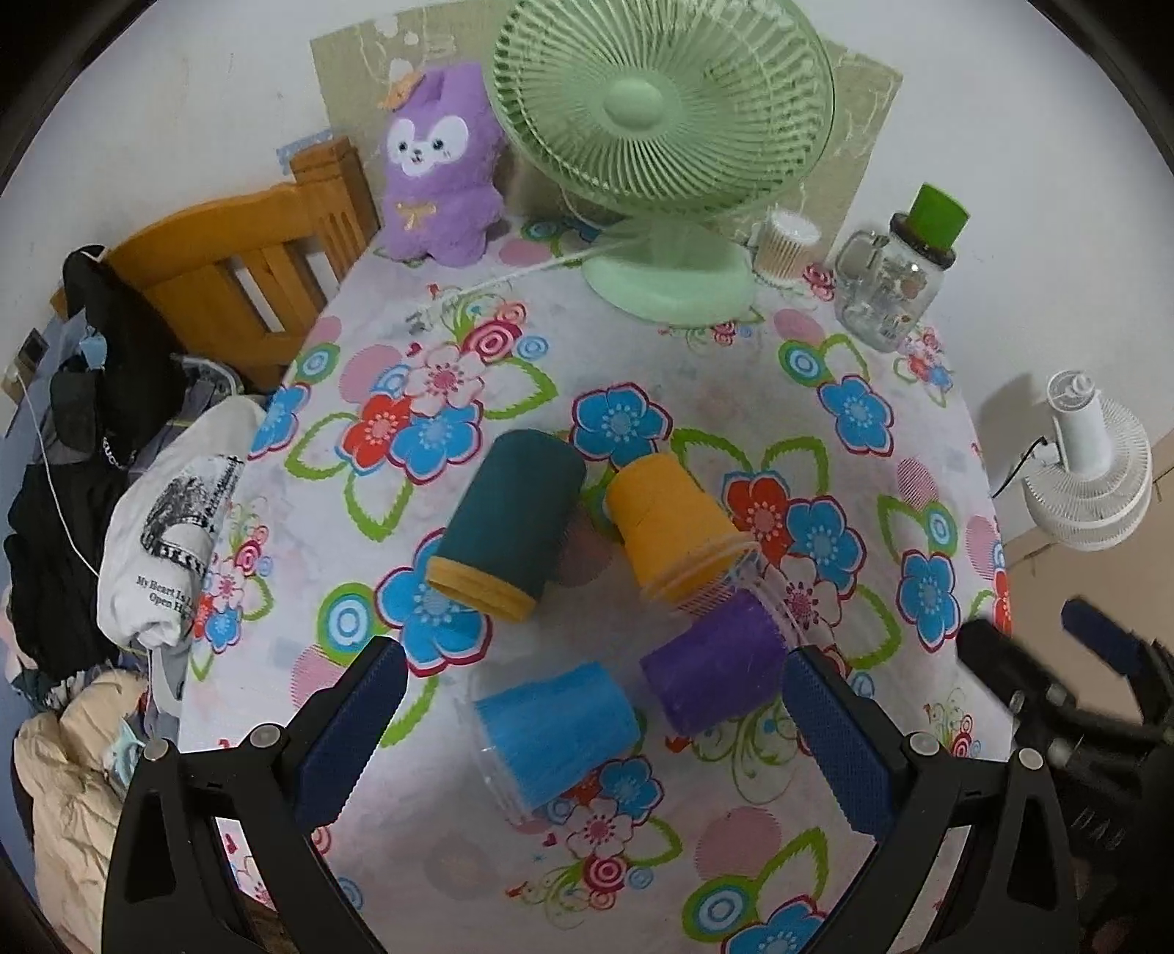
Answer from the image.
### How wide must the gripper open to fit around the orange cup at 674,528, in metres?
0.060 metres or so.

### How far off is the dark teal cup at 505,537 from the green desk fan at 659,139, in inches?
Around 9.7 inches, point to point.

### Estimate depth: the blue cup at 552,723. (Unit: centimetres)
Somewhere near 19.9 centimetres.

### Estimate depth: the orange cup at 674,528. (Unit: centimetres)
23.4 centimetres or so.

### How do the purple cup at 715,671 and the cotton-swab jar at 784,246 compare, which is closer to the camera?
The purple cup is nearer the lens.

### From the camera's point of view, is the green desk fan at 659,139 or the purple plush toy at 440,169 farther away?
The purple plush toy, I'd say.

